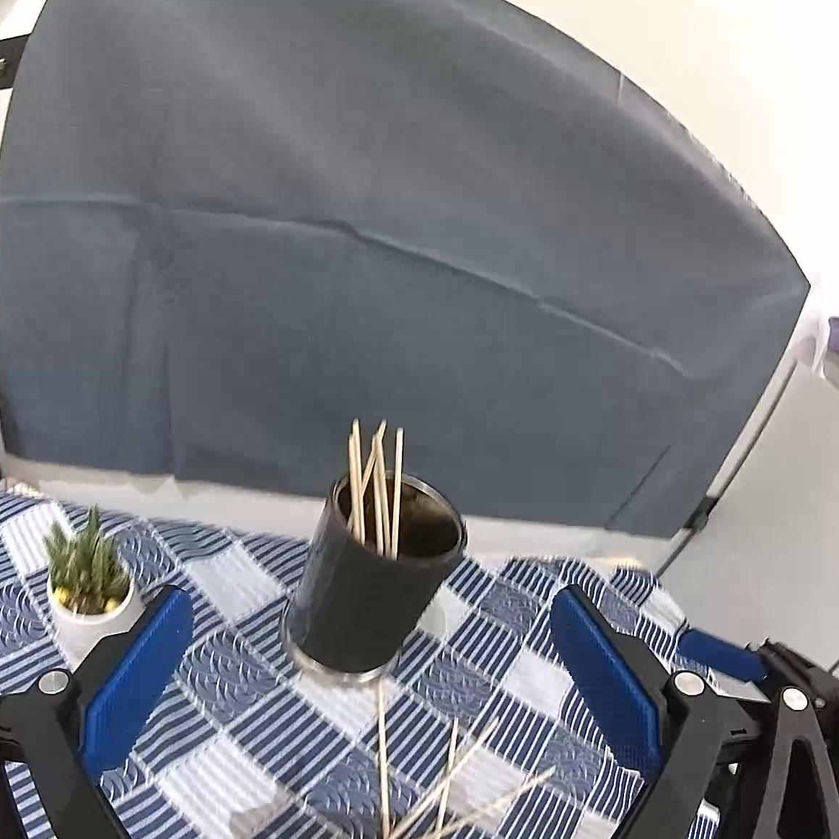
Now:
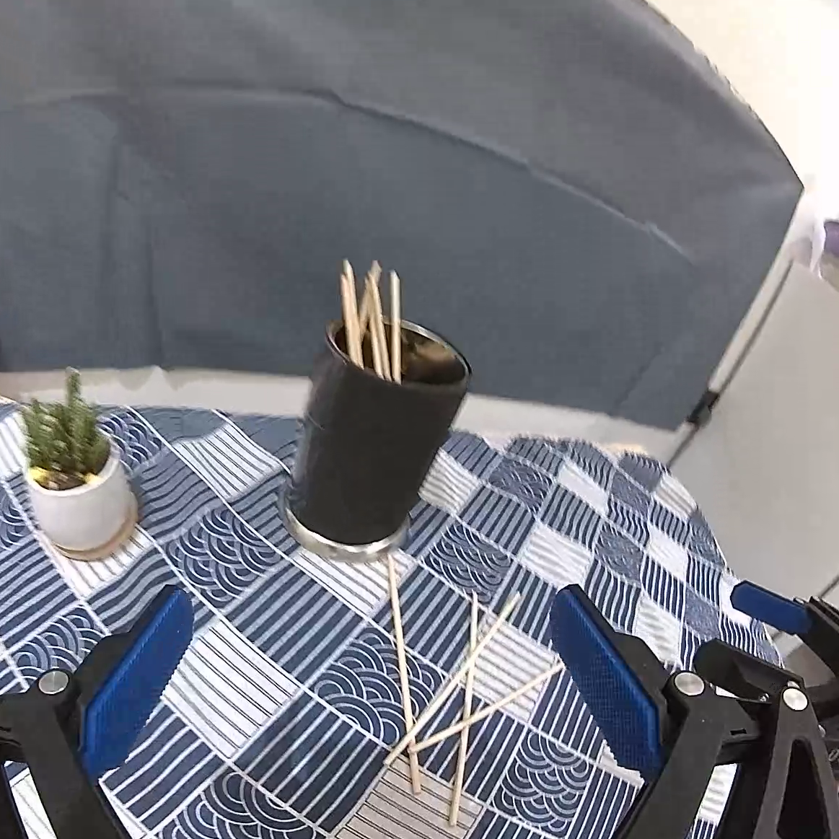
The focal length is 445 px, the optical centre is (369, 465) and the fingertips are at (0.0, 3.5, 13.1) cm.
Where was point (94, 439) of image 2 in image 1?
[113, 574]
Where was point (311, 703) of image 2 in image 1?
[300, 812]
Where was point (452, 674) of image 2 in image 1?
[429, 791]
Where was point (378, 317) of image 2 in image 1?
[381, 475]
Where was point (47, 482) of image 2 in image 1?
[69, 604]
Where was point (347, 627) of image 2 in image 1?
[336, 748]
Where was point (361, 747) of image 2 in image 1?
out of view
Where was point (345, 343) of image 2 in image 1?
[349, 501]
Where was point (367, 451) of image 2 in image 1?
[363, 606]
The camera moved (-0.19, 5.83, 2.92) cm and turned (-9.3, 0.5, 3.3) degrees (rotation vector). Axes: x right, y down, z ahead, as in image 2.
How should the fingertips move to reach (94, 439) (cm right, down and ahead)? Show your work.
Same point in image 1: (113, 574)
Lens distortion: too large to triangulate
Depth ≈ 25.1 cm
Right of the camera ≈ -18.1 cm
Down from the camera ≈ -1.7 cm
Offset = (right, down, depth) - fingertips = (-18.1, -1.7, 25.1) - (0.0, 3.5, 13.1) = (-18.1, -5.2, 12.0) cm
Between the fingers? no
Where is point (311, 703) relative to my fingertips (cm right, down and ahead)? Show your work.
Same point in image 1: (300, 812)
Lens distortion: too large to triangulate
Depth ≈ 25.8 cm
Right of the camera ≈ -3.8 cm
Down from the camera ≈ 15.5 cm
Offset = (right, down, depth) - fingertips = (-3.8, 15.5, 25.8) - (0.0, 3.5, 13.1) = (-3.8, 12.0, 12.7) cm
Between the fingers? no
